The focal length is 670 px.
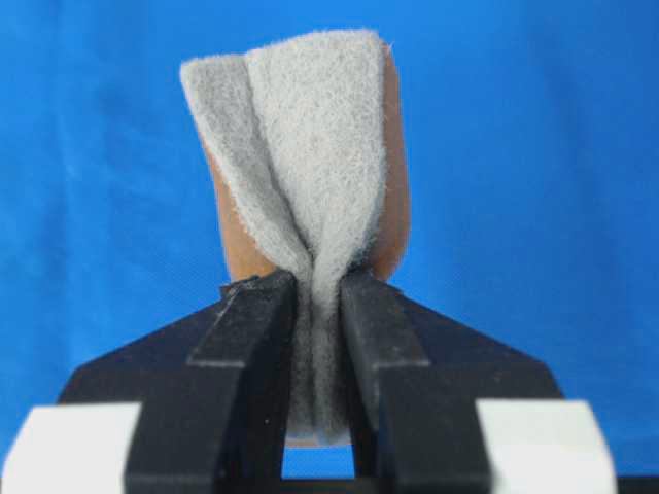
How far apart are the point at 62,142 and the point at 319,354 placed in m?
0.20

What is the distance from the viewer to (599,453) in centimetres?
6.8

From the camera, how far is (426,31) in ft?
1.00

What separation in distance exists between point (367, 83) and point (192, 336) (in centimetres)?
8.5

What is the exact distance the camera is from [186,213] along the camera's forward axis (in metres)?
0.28

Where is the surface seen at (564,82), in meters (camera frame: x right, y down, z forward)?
(0.104, -0.076, 0.291)

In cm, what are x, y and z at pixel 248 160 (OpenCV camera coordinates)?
(-1.8, -2.3, 15.8)

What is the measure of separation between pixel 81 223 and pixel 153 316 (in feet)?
0.17

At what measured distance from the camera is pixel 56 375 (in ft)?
0.87

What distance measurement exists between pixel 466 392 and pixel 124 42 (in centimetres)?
28.3

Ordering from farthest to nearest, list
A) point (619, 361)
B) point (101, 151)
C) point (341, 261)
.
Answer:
point (101, 151)
point (619, 361)
point (341, 261)

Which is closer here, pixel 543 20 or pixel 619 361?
pixel 619 361

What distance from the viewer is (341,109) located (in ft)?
0.51

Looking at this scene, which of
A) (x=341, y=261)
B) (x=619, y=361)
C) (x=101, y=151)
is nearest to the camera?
(x=341, y=261)

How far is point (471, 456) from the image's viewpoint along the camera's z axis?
6.8 cm

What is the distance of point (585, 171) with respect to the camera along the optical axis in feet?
0.91

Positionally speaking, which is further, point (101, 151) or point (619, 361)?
point (101, 151)

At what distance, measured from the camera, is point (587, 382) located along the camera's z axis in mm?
251

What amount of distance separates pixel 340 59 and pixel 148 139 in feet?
0.52

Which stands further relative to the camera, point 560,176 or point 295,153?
point 560,176

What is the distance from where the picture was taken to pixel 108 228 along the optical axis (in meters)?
0.28

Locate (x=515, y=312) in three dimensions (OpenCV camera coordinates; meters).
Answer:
(0.074, 0.022, 0.262)

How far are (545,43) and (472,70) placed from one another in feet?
0.12
